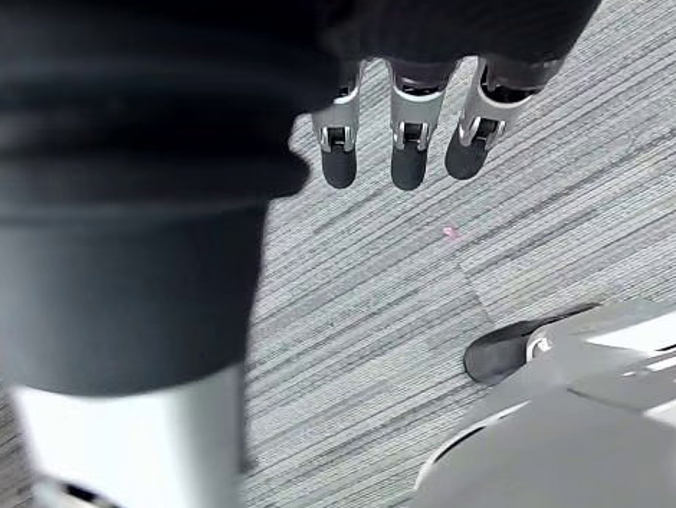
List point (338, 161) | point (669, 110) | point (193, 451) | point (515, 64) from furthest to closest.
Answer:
point (669, 110), point (338, 161), point (515, 64), point (193, 451)

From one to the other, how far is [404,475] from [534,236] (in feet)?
1.232

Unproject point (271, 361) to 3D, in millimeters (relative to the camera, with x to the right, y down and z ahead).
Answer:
(-107, 172, 678)

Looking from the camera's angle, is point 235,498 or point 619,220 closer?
point 235,498

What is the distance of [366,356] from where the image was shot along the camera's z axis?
2.058 ft

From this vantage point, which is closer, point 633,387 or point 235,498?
point 235,498

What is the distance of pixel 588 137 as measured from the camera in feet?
1.849

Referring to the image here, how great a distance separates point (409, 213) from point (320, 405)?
0.316 meters

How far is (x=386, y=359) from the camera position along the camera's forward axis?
2.024ft

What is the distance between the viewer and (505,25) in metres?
0.074

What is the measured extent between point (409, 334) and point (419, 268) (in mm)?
96

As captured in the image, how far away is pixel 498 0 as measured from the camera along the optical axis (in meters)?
0.065

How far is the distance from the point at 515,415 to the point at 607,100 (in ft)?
1.859

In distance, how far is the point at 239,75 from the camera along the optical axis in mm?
44

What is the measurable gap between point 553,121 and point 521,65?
1.779 feet

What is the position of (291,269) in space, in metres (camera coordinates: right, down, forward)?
(-0.074, 0.026, 0.680)

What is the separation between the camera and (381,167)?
2.123 ft

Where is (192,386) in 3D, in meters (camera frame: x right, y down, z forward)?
(-0.021, 0.019, 0.061)

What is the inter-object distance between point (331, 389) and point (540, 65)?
592 mm

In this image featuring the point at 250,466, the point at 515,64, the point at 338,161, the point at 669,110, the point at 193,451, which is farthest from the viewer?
the point at 250,466

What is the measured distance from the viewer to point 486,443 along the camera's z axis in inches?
5.19

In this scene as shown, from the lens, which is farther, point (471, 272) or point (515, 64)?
point (471, 272)

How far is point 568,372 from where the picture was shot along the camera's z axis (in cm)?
21.1
